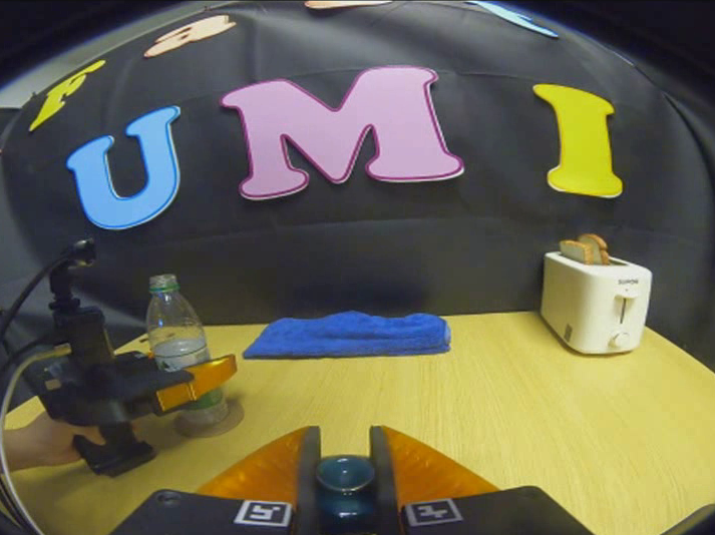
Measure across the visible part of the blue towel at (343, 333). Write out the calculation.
Physical size ≈ 33.9 cm
Endpoints: (258, 336), (450, 331)
Size in the image = √((450 - 258)² + (336 - 331)²) = 192 px
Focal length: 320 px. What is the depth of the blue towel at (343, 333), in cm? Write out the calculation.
Depth = focal length × physical size / size in the image = 320 × 33.9 / 192 = 56.5 cm
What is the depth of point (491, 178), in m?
0.453
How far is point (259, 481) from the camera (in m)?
0.089
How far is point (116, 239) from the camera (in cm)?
56.9
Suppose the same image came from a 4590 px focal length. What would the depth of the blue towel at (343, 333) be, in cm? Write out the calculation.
Depth = focal length × physical size / size in the image = 4590 × 33.9 / 192 = 810.4 cm
